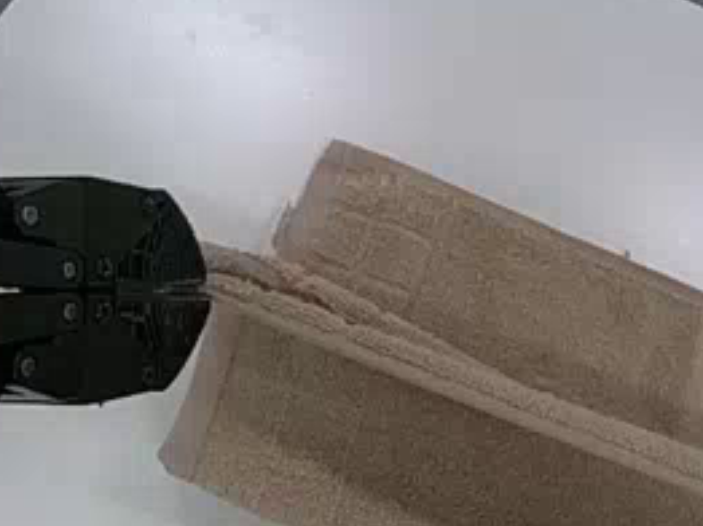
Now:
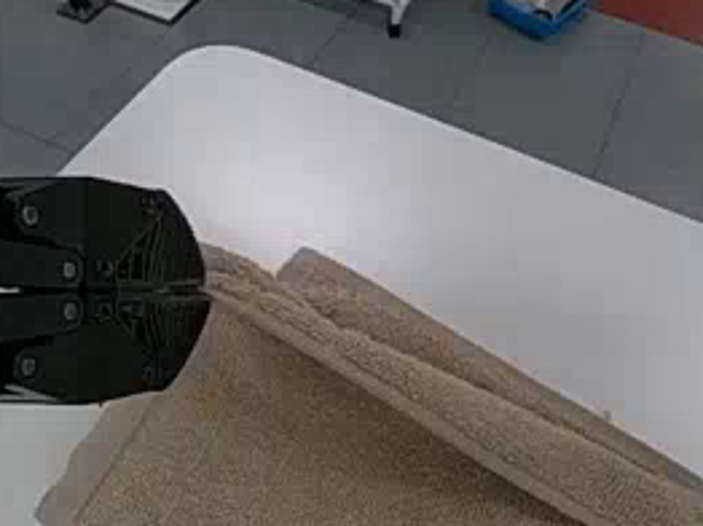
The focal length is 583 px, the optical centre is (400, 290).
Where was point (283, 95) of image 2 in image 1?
out of view
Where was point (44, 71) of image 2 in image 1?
out of view
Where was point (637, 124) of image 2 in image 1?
out of view
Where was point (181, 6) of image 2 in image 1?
out of view
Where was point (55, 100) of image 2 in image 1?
out of view
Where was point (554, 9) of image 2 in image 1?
out of view
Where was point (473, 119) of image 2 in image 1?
out of view
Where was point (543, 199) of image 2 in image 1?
out of view
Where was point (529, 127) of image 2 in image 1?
out of view
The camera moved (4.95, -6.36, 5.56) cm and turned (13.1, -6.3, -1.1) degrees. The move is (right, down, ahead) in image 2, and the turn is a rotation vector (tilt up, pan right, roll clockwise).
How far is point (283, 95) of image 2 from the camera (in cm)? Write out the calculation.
Match in image 1: out of view, so can't triangulate
Depth by eye: about 35.7 cm
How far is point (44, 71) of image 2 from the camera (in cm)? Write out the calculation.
Match in image 1: out of view, so can't triangulate
Depth by eye: about 151.5 cm
